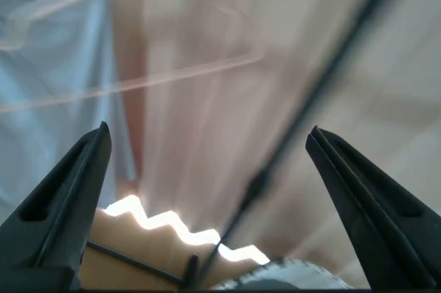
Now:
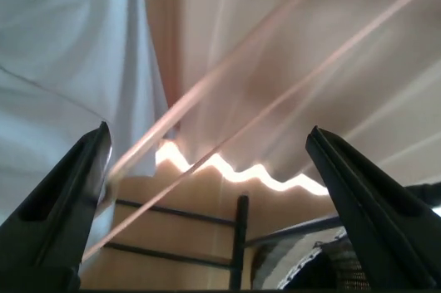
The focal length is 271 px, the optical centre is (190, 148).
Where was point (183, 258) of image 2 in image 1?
out of view
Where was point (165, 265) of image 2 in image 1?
out of view
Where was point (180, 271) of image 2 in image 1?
out of view
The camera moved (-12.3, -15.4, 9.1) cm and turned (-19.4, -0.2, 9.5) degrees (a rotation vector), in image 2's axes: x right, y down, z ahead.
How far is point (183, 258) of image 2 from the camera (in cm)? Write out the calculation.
In image 1: out of view, so can't triangulate
Depth ≈ 95.5 cm
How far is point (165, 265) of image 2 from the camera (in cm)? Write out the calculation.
In image 1: out of view, so can't triangulate
Depth ≈ 94.7 cm
